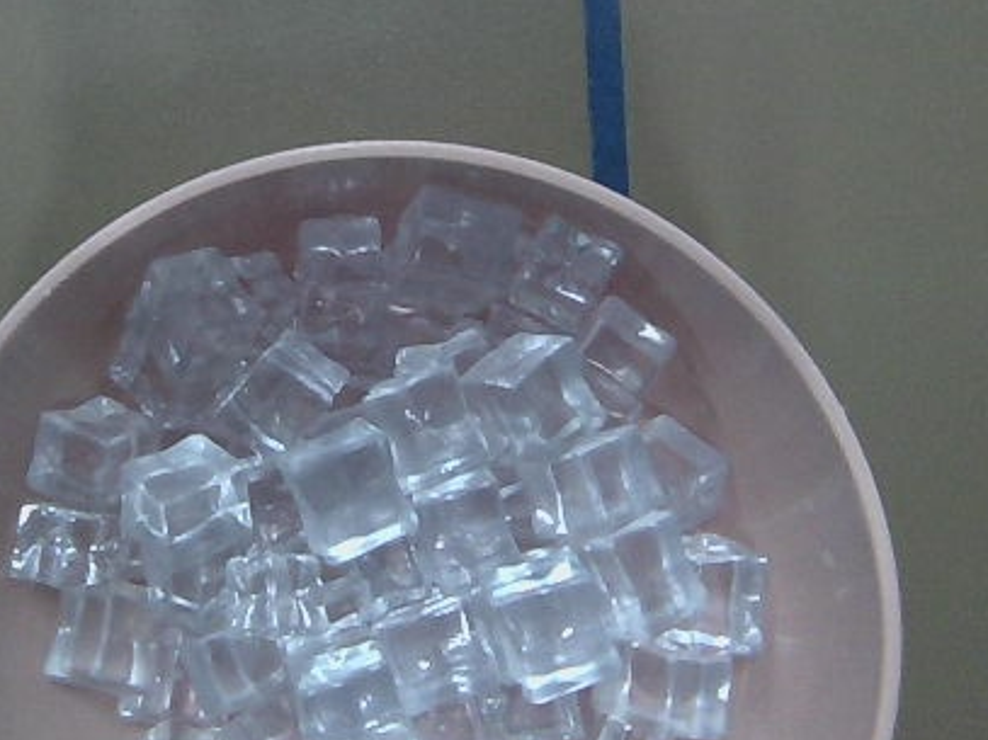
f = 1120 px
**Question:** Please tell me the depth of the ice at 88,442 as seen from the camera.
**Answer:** Seen from the camera, the ice at 88,442 lies at a depth of 269 millimeters.

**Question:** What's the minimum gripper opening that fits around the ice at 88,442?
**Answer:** The ice at 88,442 measures 22 millimeters across.

